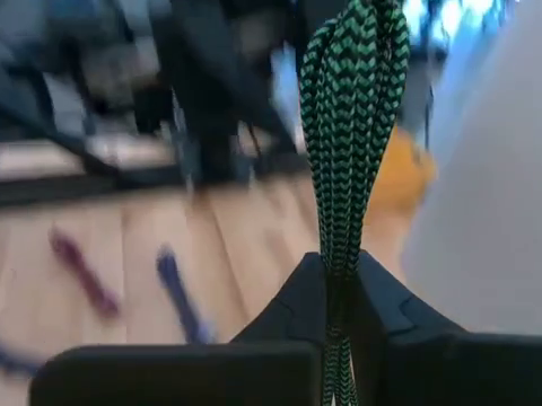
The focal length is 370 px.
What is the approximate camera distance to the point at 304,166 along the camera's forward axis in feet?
2.361

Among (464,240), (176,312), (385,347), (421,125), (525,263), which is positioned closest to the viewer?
(385,347)

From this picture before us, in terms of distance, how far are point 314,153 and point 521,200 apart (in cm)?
16.3

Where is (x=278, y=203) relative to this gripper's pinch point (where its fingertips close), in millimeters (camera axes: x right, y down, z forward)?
(-4, -18, 521)

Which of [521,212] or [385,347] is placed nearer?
[385,347]

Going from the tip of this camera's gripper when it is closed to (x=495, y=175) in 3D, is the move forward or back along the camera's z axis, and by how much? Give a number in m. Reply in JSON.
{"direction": "forward", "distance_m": 0.092}

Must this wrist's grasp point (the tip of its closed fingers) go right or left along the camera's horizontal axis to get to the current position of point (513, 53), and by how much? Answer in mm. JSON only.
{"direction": "right", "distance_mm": 111}

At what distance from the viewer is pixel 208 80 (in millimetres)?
189

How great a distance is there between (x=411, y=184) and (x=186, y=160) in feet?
1.314

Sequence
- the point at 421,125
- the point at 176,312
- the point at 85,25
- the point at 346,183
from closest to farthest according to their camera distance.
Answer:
the point at 346,183 < the point at 85,25 < the point at 176,312 < the point at 421,125

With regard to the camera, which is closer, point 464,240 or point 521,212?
point 521,212

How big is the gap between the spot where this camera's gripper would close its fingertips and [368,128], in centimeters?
4.5

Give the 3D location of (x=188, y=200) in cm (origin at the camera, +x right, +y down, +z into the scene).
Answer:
(-13.6, -0.5, 61.5)

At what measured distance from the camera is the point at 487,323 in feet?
0.772

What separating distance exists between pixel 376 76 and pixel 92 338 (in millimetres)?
440

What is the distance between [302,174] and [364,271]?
2.035ft

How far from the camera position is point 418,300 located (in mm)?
71

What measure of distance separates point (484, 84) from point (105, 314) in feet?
1.456

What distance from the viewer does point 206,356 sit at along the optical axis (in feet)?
0.114

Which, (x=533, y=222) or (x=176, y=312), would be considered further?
(x=176, y=312)

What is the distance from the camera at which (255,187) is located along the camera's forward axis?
2.159 feet

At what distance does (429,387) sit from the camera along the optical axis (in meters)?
0.046

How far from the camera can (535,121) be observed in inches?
6.90

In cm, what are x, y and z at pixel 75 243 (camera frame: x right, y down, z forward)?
(-27.0, 5.5, 52.1)

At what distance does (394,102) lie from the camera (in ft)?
0.258

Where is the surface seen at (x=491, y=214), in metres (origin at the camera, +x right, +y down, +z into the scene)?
(0.130, 0.007, 0.205)
